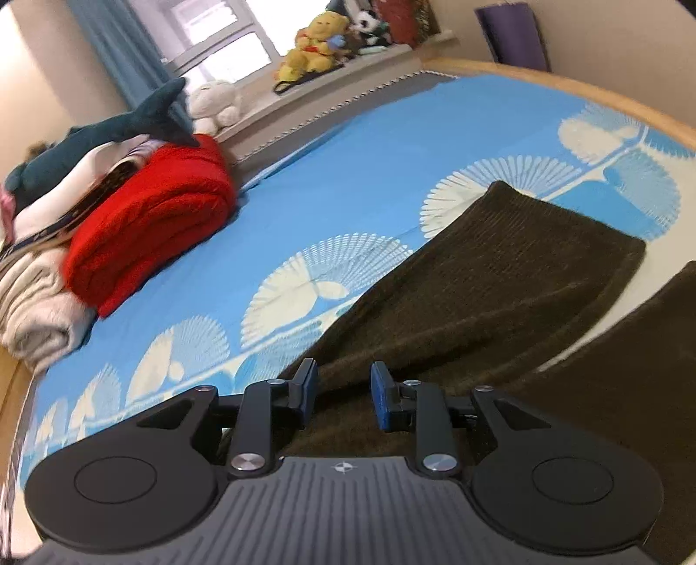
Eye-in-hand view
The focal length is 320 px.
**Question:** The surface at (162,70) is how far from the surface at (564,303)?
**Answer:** 1997 mm.

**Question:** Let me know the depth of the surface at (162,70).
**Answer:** 1263 mm.

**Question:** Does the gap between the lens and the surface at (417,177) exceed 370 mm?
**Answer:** Yes.

